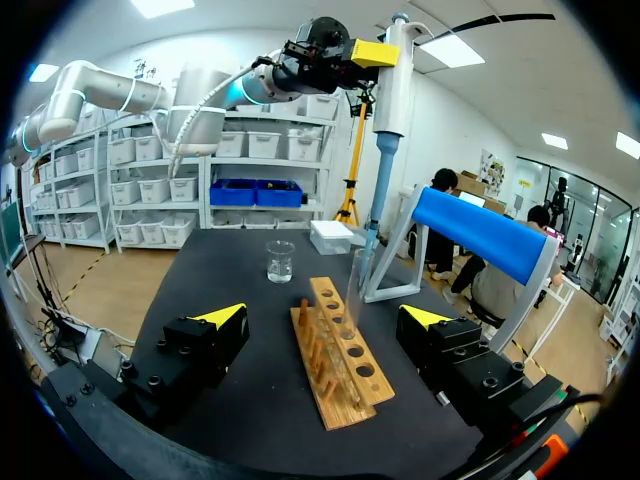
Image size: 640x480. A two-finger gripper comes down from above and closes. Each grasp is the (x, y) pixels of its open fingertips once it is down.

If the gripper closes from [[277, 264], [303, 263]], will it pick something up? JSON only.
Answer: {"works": false, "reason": "finger_hits_object"}

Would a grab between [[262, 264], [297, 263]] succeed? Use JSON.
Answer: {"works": true}

